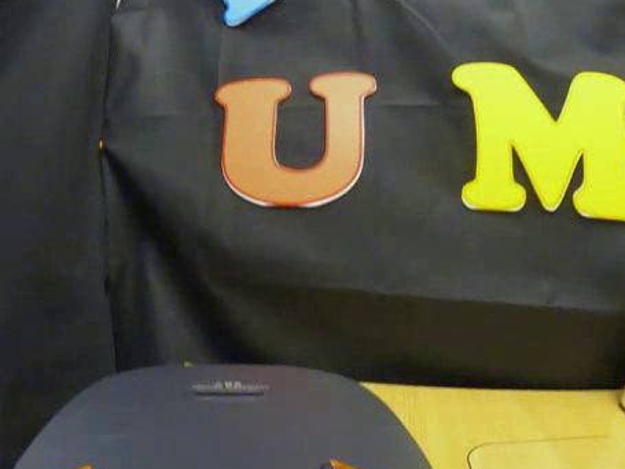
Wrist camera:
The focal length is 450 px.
Which is the more faraway one, the surface at 131,317 or the surface at 580,373?
surface at 131,317

From where this photo was taken, how far away is the surface at 125,68 in inches? Leave out the unit.
35.0

does the surface at 58,112 sit further than 62 inches away from the lens
no

